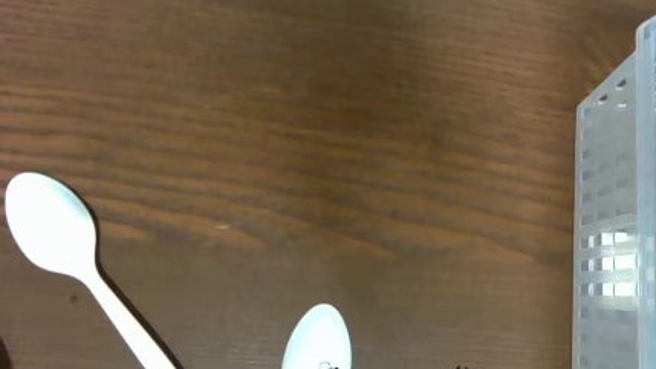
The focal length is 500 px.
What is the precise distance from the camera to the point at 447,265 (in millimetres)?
285

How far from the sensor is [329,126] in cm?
30.2

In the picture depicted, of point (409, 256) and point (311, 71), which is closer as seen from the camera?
point (409, 256)

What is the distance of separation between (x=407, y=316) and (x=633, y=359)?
119mm

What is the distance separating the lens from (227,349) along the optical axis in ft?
0.90

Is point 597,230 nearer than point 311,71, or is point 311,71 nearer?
point 597,230

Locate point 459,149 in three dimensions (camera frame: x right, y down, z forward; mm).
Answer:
(81, -22, 300)

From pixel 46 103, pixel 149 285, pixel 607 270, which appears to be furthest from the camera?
pixel 46 103

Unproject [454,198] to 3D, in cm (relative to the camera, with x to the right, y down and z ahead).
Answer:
(7.7, 0.8, 29.4)

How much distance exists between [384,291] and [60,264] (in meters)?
0.17

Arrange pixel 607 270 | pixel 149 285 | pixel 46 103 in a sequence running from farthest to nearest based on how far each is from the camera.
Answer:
pixel 46 103 > pixel 149 285 > pixel 607 270

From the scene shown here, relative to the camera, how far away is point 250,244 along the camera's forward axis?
288 mm

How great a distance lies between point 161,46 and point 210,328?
16.6 centimetres

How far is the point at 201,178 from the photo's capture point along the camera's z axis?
0.29 m

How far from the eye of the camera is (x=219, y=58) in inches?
12.22

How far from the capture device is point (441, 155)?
299 millimetres

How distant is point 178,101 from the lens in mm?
304

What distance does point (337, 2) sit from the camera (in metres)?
0.32

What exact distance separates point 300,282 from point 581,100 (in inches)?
8.36

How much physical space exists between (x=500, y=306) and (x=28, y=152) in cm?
28.1

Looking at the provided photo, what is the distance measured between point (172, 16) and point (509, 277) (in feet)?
0.83

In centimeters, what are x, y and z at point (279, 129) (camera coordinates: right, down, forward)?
(-2.7, -3.2, 30.2)

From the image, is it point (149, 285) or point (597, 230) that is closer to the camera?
point (597, 230)
